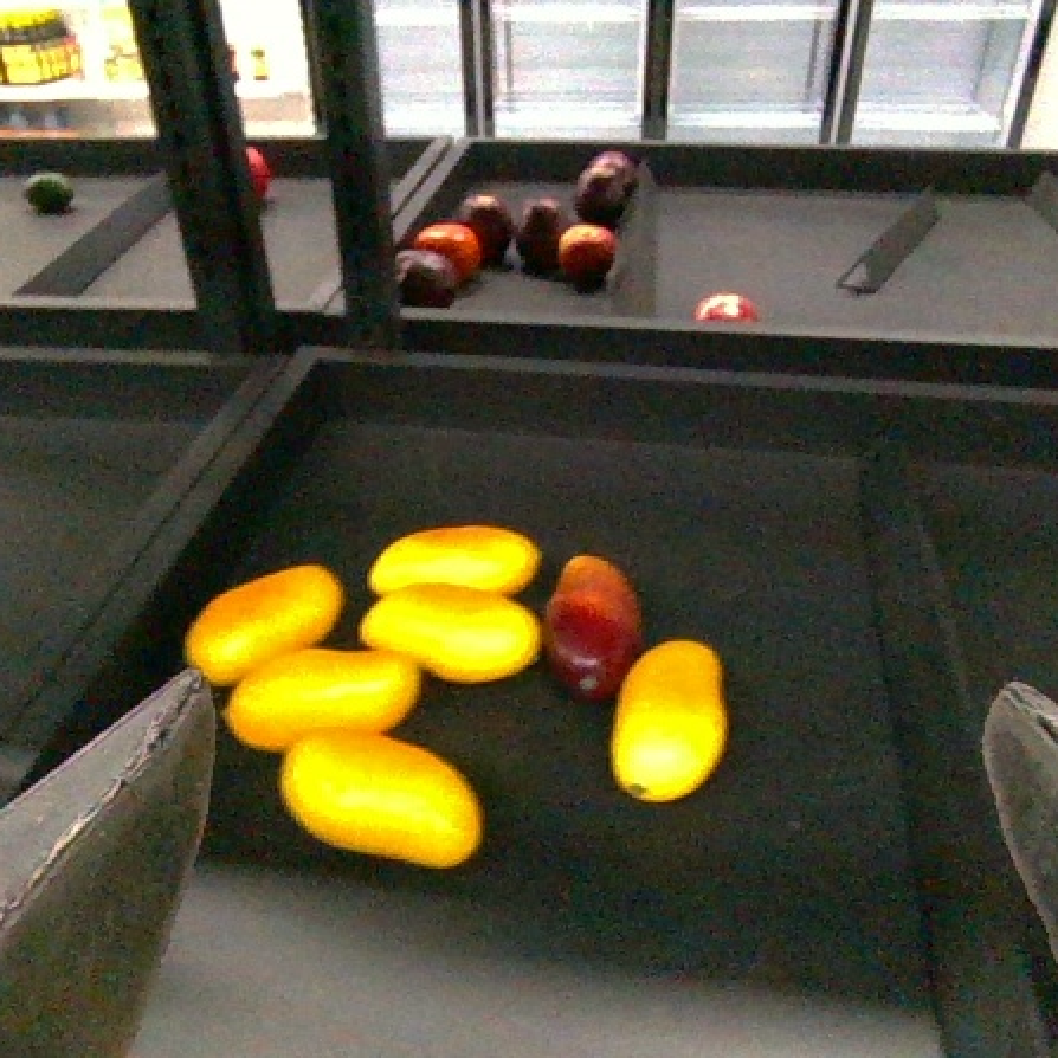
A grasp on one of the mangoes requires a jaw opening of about 0.066 m.
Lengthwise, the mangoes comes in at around 0.119 m.
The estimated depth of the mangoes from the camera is 0.519 m.
